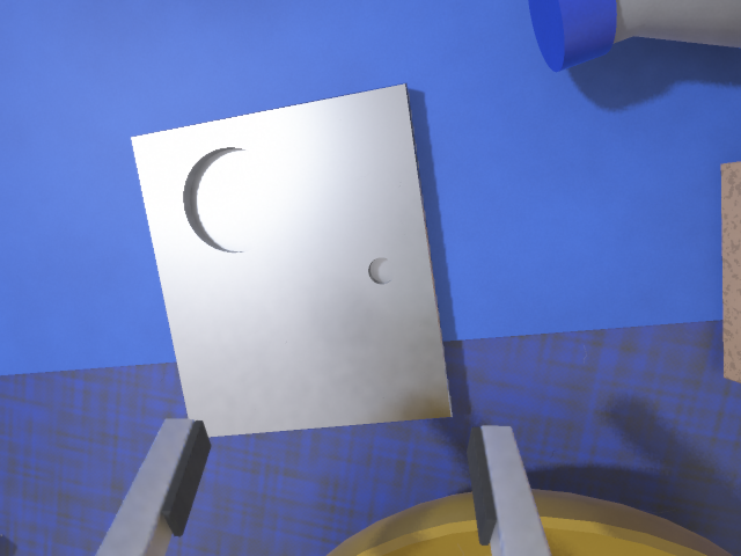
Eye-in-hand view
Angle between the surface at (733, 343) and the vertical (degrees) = 20
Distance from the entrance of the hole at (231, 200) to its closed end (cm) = 0.5
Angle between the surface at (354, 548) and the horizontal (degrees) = 86
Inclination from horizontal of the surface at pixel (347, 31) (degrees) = 0
